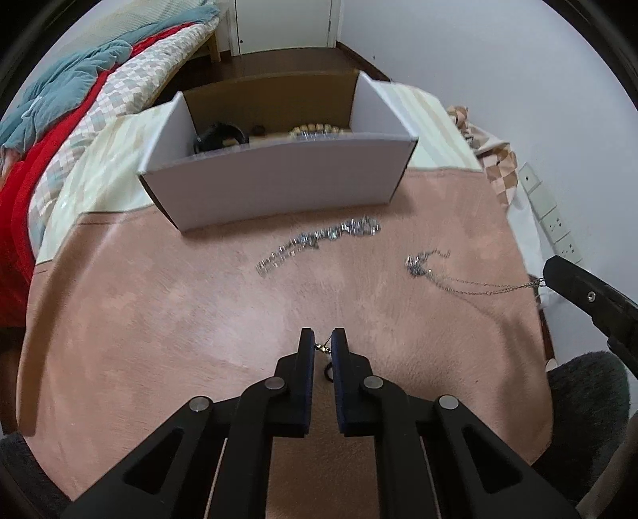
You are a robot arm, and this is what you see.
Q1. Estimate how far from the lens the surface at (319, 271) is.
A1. 0.17 m

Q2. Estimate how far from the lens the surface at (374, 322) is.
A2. 0.16 m

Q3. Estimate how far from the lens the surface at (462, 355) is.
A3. 0.15 m

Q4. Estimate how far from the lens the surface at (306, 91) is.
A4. 0.19 m

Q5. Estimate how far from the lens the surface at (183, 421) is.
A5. 0.06 m

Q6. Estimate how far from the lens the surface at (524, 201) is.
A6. 0.54 m

